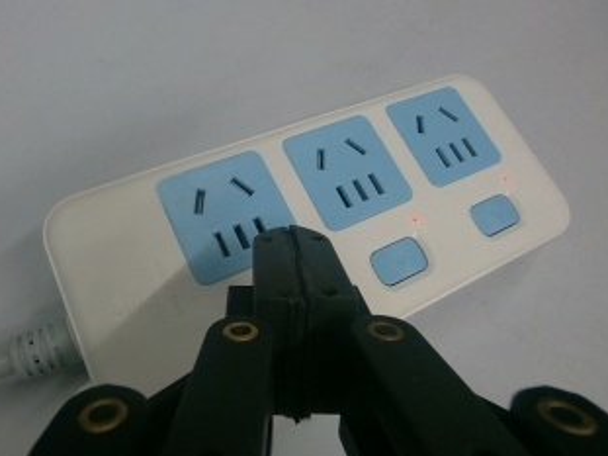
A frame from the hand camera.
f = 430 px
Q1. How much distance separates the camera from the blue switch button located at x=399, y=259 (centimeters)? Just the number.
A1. 13.0

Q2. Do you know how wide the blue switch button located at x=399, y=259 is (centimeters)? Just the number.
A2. 1.1

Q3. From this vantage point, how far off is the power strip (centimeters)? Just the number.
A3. 14.1

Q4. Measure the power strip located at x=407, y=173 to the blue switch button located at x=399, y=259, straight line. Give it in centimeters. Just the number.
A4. 3.1

